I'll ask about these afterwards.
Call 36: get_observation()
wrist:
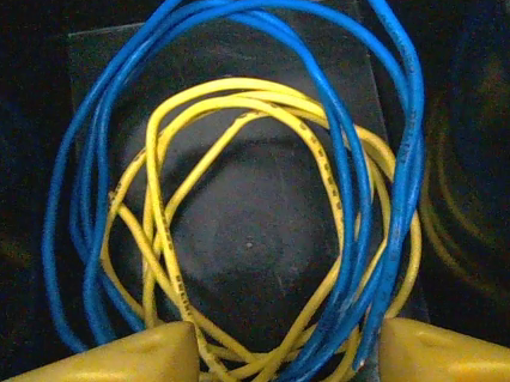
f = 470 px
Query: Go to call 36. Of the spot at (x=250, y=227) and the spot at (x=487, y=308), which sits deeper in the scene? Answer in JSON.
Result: {"estimate": "spot at (x=250, y=227)"}
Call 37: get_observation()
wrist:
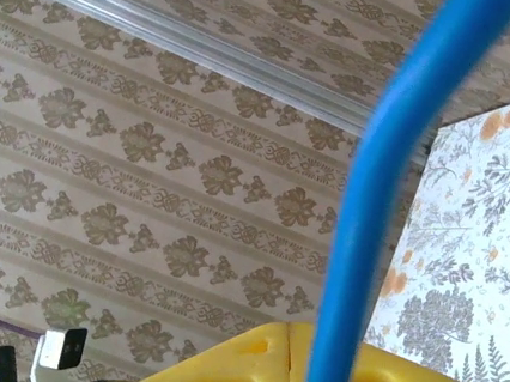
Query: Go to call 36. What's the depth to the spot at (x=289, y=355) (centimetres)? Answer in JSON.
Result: {"estimate_cm": 12.9}
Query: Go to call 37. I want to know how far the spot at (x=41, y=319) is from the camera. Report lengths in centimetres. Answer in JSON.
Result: {"estimate_cm": 73.7}
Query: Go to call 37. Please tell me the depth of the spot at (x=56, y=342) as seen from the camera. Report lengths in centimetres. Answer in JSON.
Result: {"estimate_cm": 50.9}
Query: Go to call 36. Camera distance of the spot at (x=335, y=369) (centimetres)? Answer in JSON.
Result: {"estimate_cm": 13.0}
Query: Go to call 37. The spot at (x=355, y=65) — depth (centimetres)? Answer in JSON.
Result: {"estimate_cm": 63.2}
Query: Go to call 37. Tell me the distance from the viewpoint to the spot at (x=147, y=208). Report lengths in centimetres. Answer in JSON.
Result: {"estimate_cm": 76.0}
